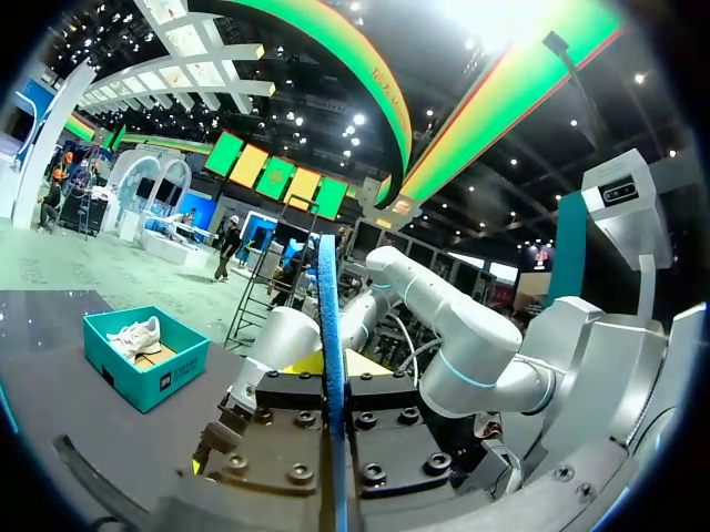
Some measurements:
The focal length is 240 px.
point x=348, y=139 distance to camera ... 5738 millimeters
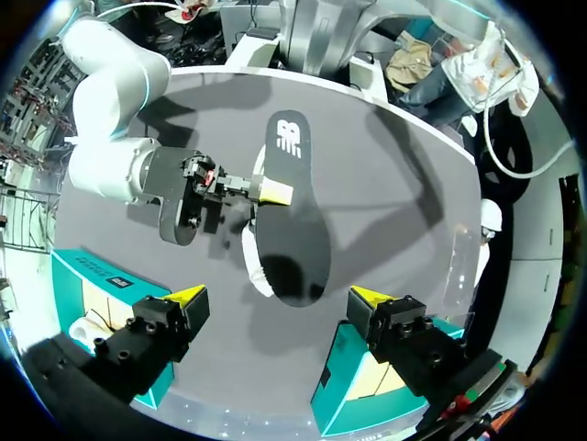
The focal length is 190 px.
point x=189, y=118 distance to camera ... 412 millimeters
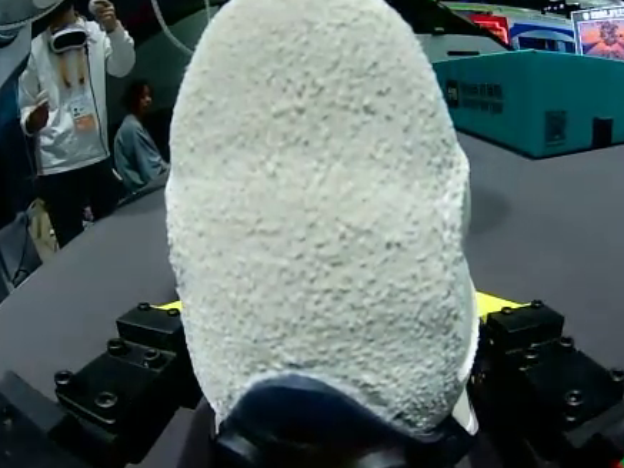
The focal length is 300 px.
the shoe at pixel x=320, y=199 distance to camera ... 45 millimeters
